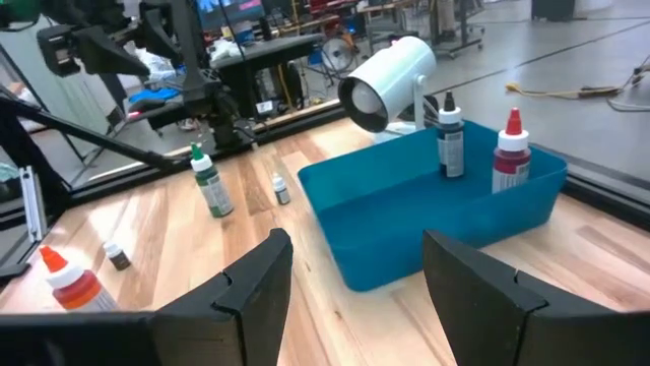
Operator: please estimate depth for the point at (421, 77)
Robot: approximately 53.2cm
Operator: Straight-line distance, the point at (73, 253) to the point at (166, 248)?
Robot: approximately 17.6cm
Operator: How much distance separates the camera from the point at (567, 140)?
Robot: approximately 218.7cm
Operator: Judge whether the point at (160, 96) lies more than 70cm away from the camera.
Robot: yes
